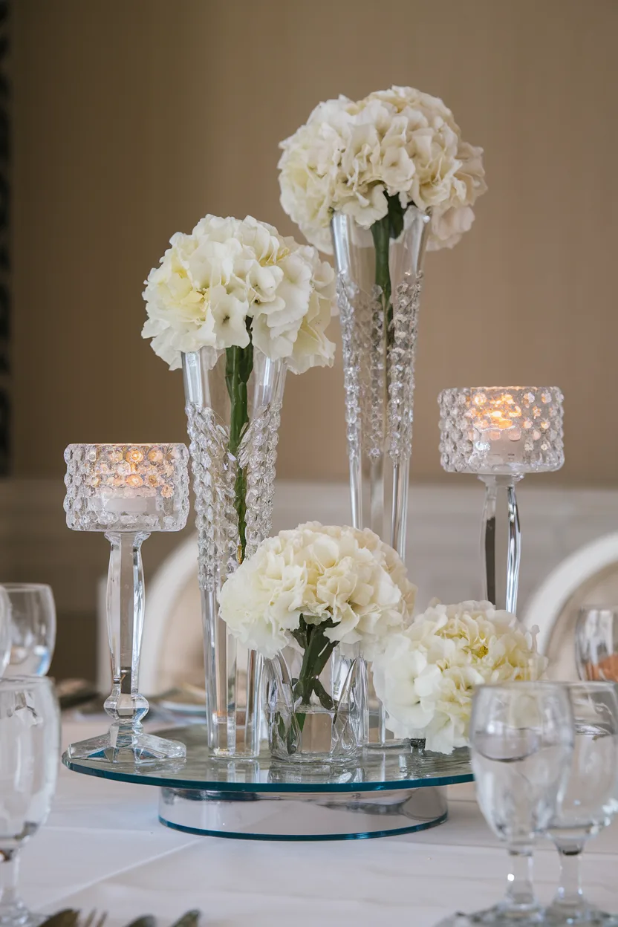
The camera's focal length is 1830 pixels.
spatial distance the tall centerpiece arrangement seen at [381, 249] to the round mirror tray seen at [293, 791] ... 0.5 m.
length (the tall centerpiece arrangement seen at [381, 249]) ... 0.6 m.
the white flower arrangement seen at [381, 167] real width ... 0.2 m.
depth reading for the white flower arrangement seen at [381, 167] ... 1.6 m.
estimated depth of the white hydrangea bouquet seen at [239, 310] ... 1.5 m.
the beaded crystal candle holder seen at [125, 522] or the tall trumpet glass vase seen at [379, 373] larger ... The tall trumpet glass vase.
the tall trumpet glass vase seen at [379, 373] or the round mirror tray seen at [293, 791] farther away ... The tall trumpet glass vase.
